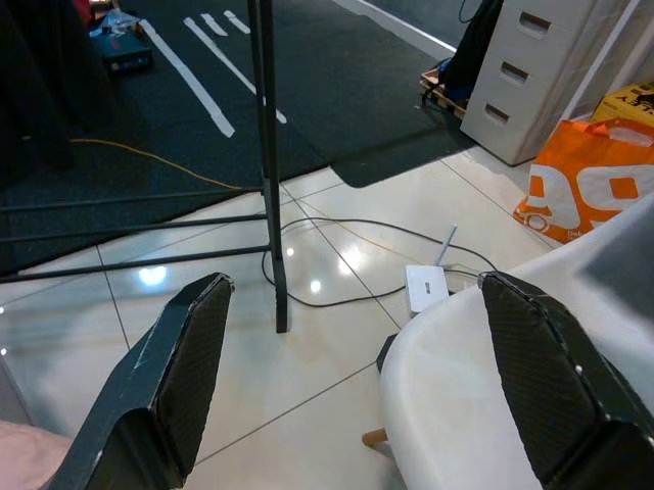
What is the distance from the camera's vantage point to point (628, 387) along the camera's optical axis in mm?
70

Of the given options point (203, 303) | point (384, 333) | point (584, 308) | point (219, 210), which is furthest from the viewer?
point (219, 210)

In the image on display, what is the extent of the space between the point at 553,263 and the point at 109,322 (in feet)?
2.862

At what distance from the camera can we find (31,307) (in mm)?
924

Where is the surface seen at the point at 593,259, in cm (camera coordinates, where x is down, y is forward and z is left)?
(2.1, 53.5, -34.3)

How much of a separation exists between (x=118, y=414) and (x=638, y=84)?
1569 millimetres

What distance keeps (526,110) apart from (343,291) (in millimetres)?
802

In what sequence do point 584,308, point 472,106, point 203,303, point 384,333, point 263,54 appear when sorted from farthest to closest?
point 472,106 > point 384,333 > point 263,54 > point 584,308 > point 203,303

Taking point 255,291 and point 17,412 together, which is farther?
point 255,291

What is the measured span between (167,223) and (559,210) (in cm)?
105.7

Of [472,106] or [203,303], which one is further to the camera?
[472,106]

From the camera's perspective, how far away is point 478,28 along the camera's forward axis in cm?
128.7

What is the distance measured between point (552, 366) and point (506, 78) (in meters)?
1.404

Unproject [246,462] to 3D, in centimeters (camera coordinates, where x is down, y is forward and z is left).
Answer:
(40.1, 76.3, 14.6)

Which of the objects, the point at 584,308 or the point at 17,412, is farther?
the point at 17,412

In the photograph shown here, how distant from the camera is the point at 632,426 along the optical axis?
6.3 cm

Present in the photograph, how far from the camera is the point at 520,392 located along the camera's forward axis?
3.43 inches

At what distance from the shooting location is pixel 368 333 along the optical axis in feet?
3.135

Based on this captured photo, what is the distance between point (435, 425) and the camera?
0.455 meters

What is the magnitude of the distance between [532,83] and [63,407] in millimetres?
1410

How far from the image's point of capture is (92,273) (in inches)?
38.78

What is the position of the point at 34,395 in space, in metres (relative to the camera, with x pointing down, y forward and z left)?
(0.293, 0.807, 0.562)

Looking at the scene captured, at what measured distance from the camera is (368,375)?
0.891m
